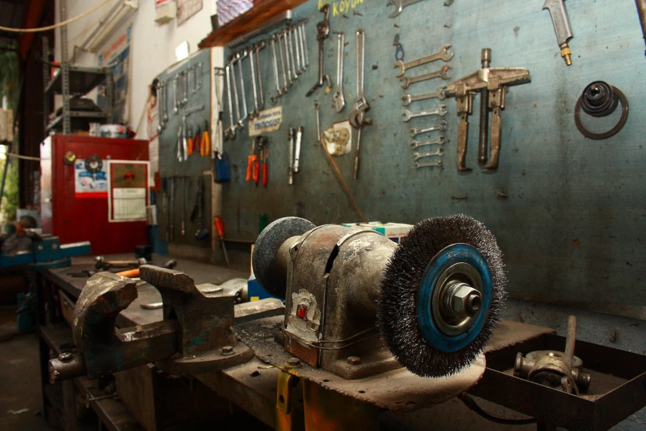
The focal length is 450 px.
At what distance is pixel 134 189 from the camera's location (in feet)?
11.2

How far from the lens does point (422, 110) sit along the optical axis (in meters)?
1.53

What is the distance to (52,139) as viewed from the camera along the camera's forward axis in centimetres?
308

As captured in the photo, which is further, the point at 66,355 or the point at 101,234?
the point at 101,234

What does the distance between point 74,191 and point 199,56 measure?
1.39 metres

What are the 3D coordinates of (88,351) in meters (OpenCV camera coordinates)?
(-0.38, 0.22, 0.72)

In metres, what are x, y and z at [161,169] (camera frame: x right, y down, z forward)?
(-1.15, -0.33, 3.18)

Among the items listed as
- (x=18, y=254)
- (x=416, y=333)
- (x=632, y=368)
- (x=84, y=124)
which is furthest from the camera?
(x=84, y=124)

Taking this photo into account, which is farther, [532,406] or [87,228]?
[87,228]

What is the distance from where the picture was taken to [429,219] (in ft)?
1.83

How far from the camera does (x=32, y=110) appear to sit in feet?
21.2

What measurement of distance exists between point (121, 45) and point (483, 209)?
4029 millimetres

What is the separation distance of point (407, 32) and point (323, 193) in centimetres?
73

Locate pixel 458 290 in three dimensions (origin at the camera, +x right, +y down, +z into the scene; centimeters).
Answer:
(17, 9, 55)

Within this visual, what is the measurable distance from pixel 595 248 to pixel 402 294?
0.88 meters

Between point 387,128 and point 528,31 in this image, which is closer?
point 528,31

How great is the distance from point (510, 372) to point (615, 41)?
2.78ft

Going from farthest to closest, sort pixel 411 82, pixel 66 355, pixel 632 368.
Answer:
pixel 411 82, pixel 632 368, pixel 66 355

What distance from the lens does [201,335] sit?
0.85 metres

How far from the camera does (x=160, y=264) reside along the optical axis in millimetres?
2336

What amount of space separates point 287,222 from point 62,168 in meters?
2.86

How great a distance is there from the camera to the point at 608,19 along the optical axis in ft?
3.66

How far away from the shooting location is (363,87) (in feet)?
5.69
